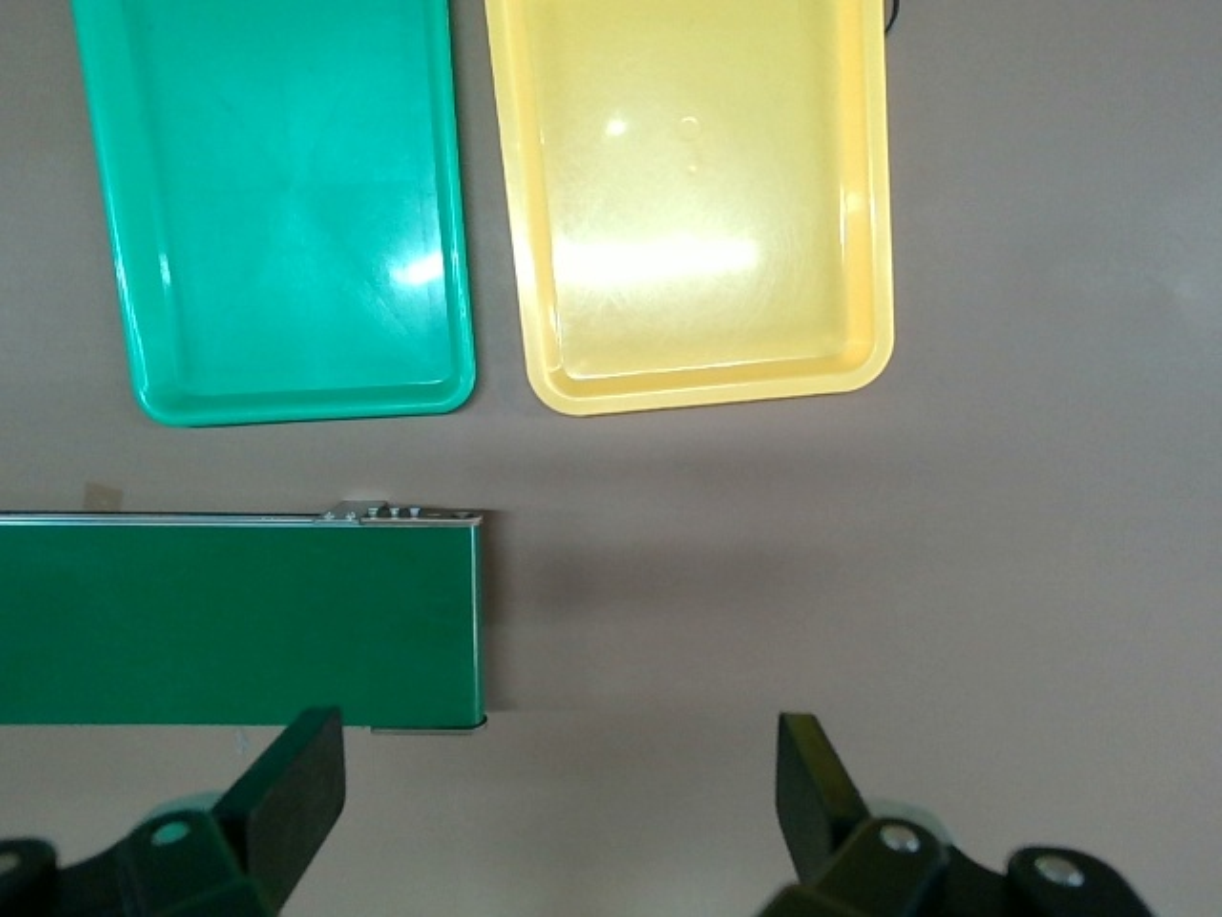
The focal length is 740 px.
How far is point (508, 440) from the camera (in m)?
0.567
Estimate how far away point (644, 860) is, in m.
0.623
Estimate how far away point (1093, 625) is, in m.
0.588
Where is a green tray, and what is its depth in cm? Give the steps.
Location: (277, 144)
Opposite edges: (110, 218), (458, 191)
Size in pixels = √((458 - 110)² + (218 - 191)²) = 349 px
Actual size ≈ 25.0 cm
Distance from the camera = focal length × actual size / size in pixels = 740 × 25.0 / 349 = 53.0 cm
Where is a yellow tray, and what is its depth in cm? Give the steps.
Location: (694, 144)
Opposite edges: (510, 208), (886, 196)
Size in pixels = √((886 - 510)² + (208 - 196)²) = 376 px
Actual size ≈ 26.4 cm
Distance from the camera = focal length × actual size / size in pixels = 740 × 26.4 / 376 = 52.0 cm
